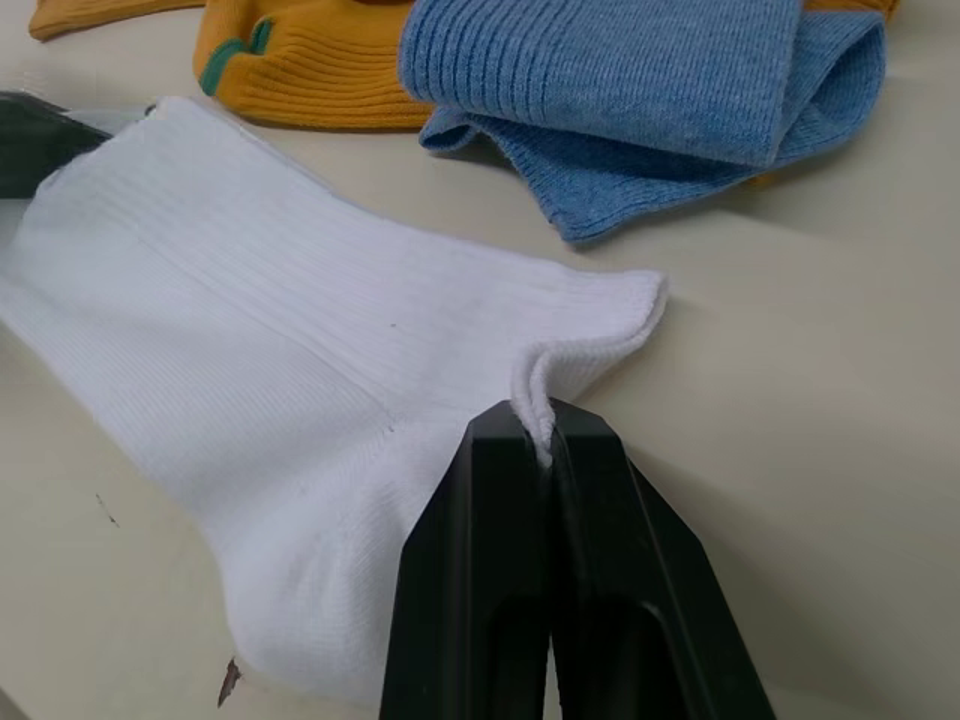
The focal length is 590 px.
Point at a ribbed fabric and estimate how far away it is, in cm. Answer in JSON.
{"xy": [632, 108], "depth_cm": 11.3}
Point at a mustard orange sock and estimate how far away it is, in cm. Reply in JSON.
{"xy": [308, 63], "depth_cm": 17.5}
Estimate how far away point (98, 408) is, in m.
0.136
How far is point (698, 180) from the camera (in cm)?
12.2
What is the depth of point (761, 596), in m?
0.092
